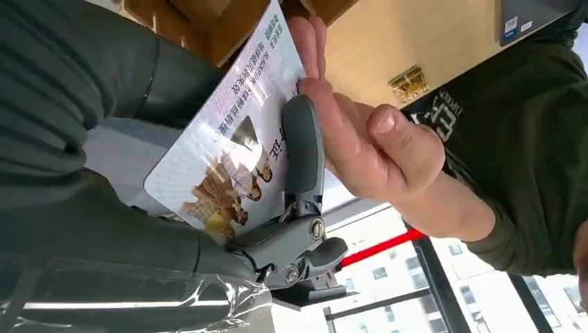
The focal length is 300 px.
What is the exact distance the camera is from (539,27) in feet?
1.635

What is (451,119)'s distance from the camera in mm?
737

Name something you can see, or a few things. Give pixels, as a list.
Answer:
- card (229, 132)
- person (364, 142)

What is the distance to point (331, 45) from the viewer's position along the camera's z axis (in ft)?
1.372

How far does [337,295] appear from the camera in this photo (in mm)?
1162

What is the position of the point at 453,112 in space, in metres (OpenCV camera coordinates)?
(0.389, -0.137, 0.732)

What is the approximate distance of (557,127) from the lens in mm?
575

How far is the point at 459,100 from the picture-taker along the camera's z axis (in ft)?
2.358

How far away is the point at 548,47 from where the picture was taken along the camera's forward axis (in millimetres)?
623

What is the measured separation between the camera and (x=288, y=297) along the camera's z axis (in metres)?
0.994

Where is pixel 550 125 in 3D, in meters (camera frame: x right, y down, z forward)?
(0.505, -0.084, 0.584)
